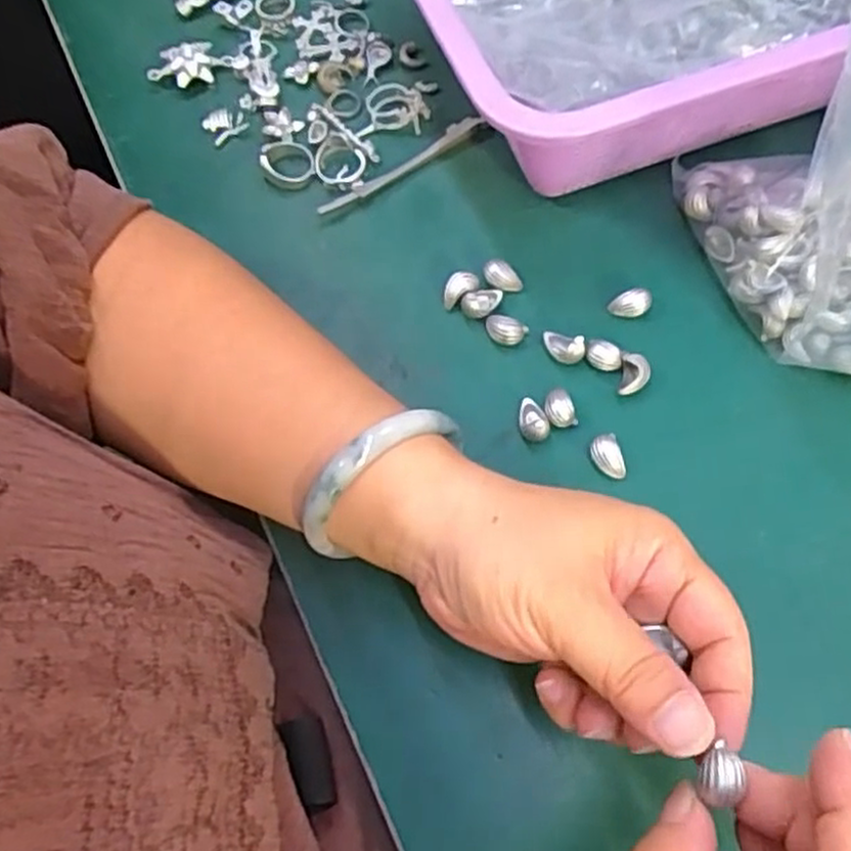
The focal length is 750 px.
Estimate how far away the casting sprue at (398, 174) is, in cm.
39.0
